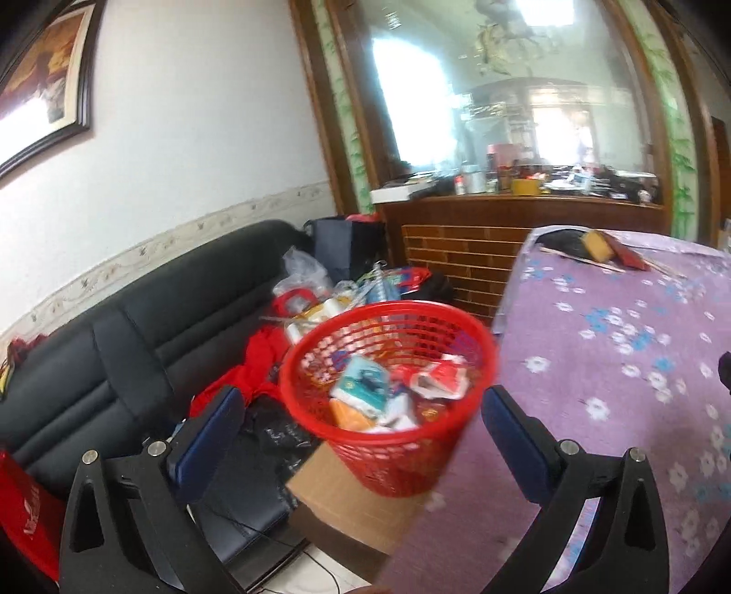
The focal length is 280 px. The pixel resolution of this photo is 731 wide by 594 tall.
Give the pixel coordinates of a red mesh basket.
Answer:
(393, 439)

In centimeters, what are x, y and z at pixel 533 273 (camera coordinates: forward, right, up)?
(41.4, 29.0, 5.4)

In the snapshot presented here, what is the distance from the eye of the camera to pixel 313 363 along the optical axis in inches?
12.06

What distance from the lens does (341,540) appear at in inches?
11.50

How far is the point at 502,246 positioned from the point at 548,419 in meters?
0.851

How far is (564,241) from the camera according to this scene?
45.4 cm

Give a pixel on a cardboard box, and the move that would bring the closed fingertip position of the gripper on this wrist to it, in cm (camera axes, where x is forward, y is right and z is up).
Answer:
(352, 498), offset (15.4, -1.3, -20.1)

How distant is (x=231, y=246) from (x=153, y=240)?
1.196 ft

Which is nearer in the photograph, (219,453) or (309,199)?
(219,453)

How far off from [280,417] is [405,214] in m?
0.920

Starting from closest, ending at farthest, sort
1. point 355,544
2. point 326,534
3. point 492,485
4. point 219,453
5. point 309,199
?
point 219,453
point 492,485
point 355,544
point 326,534
point 309,199

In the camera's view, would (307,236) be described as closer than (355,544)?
No

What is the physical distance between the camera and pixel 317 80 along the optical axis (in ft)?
3.577

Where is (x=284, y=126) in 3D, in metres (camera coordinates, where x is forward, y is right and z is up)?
(1.290, -0.438, 0.994)

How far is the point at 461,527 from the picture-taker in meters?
0.126

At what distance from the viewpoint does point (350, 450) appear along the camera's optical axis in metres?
0.204

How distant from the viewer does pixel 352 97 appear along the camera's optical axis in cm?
101.7

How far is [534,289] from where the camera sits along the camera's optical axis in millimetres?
371

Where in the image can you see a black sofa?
(114,343)

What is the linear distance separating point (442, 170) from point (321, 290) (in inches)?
28.49
